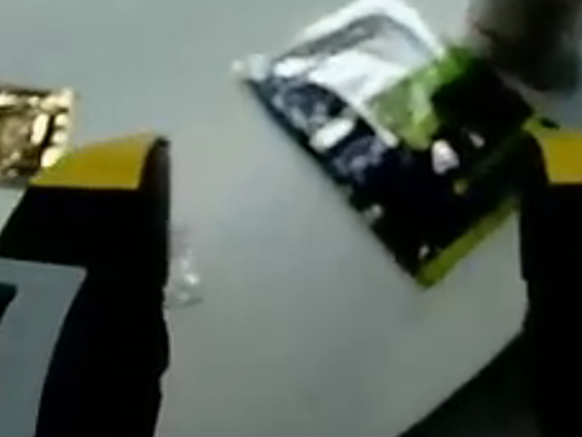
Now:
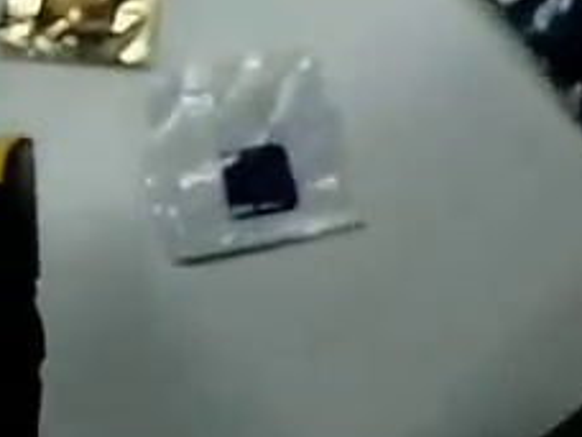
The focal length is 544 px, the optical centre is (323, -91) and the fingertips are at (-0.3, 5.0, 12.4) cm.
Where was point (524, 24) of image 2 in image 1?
[333, 167]
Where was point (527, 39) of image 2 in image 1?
[334, 178]
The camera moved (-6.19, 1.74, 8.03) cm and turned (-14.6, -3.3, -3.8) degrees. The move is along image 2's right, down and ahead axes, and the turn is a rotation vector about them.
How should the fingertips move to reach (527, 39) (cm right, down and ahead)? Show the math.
Match in image 1: (334, 178)
Lens distortion: too large to triangulate
Depth by eye ≈ 18.6 cm
Right of the camera ≈ 7.5 cm
Down from the camera ≈ 4.8 cm
From the fingertips = (right, down, depth) - fingertips = (7.5, 4.8, 18.6) - (-0.3, 5.0, 12.4) = (7.8, -0.2, 6.2) cm
Between the fingers? no
